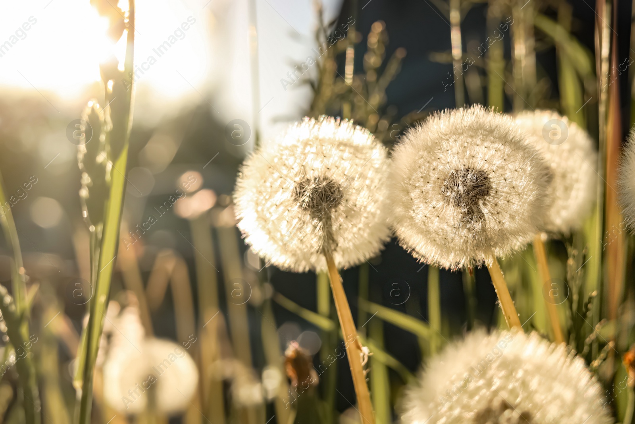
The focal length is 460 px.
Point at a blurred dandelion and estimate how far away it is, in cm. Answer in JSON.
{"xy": [564, 167], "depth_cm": 16.0}
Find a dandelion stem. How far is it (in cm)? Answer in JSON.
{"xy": [546, 281], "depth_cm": 14.5}
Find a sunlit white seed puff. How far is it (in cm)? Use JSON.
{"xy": [467, 188], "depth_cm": 13.5}
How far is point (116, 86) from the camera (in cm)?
11.1
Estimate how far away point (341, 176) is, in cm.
14.8
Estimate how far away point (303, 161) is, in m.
0.148
